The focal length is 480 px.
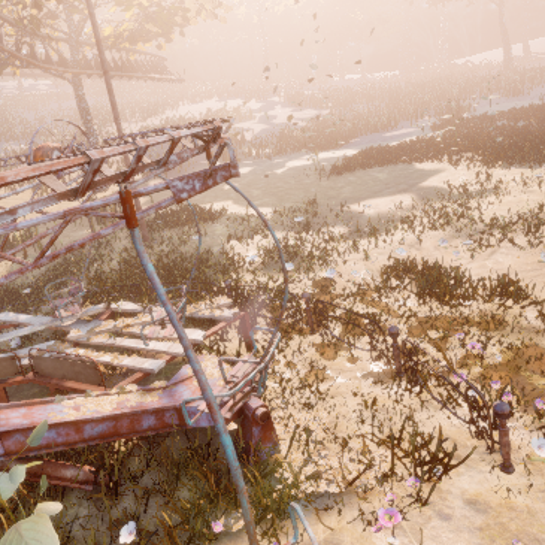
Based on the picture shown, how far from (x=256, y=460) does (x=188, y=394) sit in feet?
3.67

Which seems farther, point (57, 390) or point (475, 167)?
point (475, 167)

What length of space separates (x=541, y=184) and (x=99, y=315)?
1172 centimetres

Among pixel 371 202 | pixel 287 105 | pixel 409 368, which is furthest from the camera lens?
pixel 287 105

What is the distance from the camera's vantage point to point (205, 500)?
545 cm

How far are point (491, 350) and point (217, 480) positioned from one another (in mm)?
4385

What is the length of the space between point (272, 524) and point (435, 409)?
2542 mm

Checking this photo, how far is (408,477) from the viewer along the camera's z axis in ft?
18.2

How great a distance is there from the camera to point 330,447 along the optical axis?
241 inches

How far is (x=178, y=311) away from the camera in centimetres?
660

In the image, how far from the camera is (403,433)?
614 cm

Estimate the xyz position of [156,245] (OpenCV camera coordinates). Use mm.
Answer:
(-3536, -877, 14222)

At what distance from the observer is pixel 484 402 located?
5424mm

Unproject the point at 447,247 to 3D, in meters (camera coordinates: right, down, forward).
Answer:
(4.05, -0.68, 11.47)

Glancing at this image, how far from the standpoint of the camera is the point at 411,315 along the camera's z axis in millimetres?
8682

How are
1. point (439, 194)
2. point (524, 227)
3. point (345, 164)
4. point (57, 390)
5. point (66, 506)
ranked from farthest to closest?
point (345, 164) → point (439, 194) → point (524, 227) → point (57, 390) → point (66, 506)

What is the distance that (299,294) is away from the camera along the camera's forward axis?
1044 cm

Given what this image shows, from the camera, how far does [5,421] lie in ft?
17.1

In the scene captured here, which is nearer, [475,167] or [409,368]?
[409,368]

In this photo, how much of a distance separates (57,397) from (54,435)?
1.78 ft

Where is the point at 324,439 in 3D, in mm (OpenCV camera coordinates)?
(602, 1947, 6141)

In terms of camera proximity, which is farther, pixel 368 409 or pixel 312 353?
pixel 312 353

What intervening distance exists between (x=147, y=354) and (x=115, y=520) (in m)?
3.95
